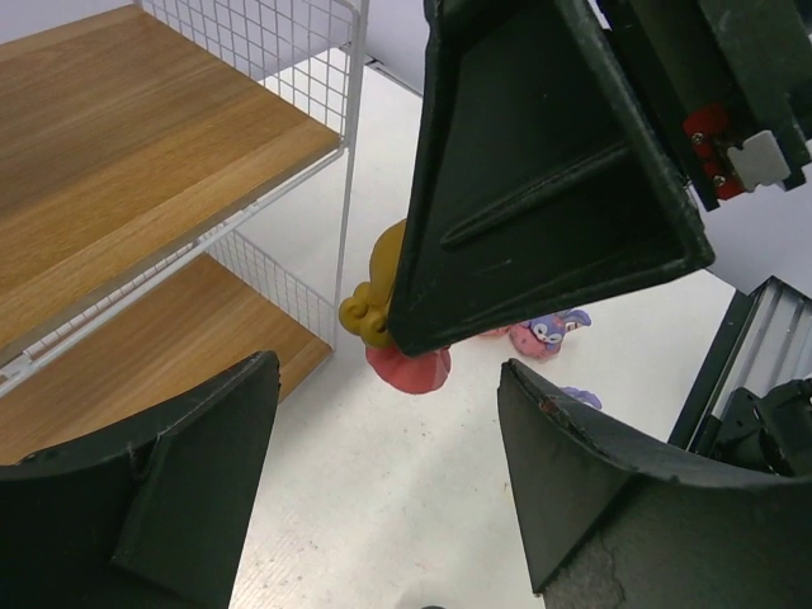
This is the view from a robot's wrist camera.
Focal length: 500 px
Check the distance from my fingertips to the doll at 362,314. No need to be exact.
2 centimeters
